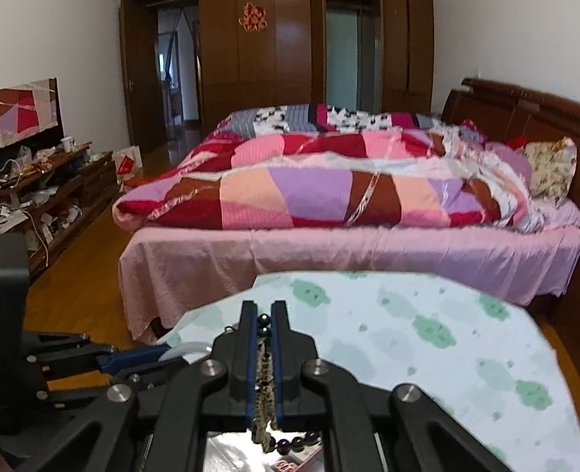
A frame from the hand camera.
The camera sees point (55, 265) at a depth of 53 inches.
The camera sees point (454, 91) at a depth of 88 inches.
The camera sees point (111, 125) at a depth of 98 inches.
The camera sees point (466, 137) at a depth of 65 inches.
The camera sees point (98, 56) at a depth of 80 inches.
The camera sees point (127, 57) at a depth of 98 inches.
